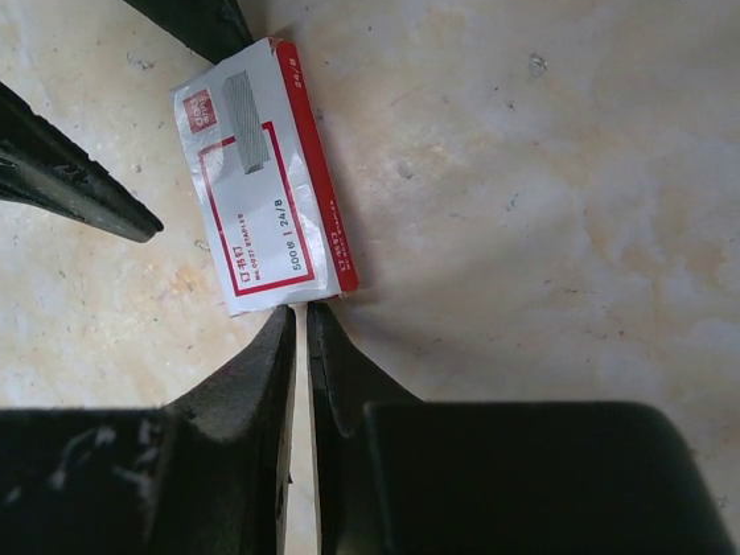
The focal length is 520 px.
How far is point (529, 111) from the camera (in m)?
0.118
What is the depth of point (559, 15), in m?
0.112
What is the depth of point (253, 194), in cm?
14.0
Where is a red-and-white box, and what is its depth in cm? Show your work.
Location: (245, 119)
Endpoints: (228, 58), (294, 302)
Apparent span = √((294 − 228)² + (302 − 58)²) = 253 px
Actual span ≈ 6.7 cm
Depth = focal length × actual span / apparent span = 520 × 6.7 / 253 = 13.8 cm
